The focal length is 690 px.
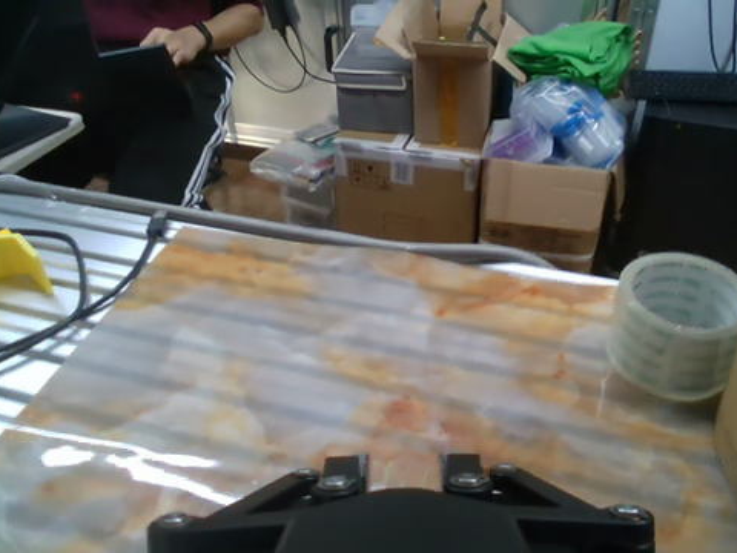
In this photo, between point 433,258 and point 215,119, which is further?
point 215,119

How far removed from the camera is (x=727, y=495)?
42.8cm

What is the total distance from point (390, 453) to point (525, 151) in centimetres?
123.9

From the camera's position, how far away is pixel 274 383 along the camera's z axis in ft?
1.70

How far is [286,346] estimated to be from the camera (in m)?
0.55

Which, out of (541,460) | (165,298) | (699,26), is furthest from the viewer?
(699,26)

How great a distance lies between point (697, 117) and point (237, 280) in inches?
52.27

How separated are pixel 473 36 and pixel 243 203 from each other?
973 mm

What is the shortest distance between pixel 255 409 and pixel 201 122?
115.8 centimetres

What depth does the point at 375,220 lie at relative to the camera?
1893mm

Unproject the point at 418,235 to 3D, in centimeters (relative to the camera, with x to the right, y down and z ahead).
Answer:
(13.5, -11.0, 186.7)

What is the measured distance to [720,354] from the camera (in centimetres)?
46.2

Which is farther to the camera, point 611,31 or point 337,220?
point 337,220

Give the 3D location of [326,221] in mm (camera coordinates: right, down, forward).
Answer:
(-125, -162, 2065)

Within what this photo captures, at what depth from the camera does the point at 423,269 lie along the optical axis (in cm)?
62.0

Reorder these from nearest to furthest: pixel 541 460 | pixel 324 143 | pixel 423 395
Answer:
pixel 541 460
pixel 423 395
pixel 324 143

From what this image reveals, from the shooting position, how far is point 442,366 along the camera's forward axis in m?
0.53

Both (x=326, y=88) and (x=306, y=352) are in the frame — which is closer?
(x=306, y=352)

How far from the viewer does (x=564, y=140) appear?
1572 millimetres

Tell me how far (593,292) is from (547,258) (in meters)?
1.12

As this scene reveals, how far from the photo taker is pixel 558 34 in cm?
163.5

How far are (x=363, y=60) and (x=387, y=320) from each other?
1.31m

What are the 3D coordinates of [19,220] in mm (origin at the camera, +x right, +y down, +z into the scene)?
(-339, -55, 704)
